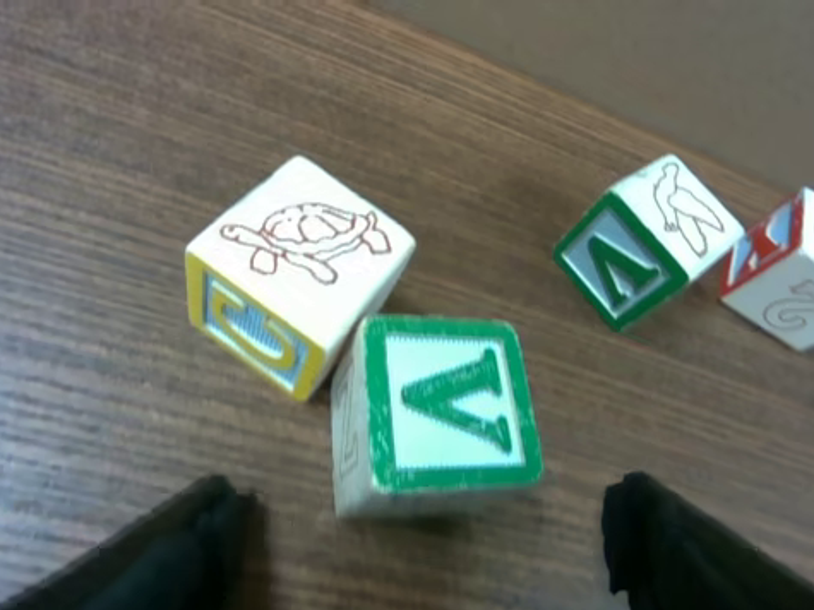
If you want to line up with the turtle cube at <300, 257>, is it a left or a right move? left
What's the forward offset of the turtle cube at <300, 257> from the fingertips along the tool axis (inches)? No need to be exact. 1
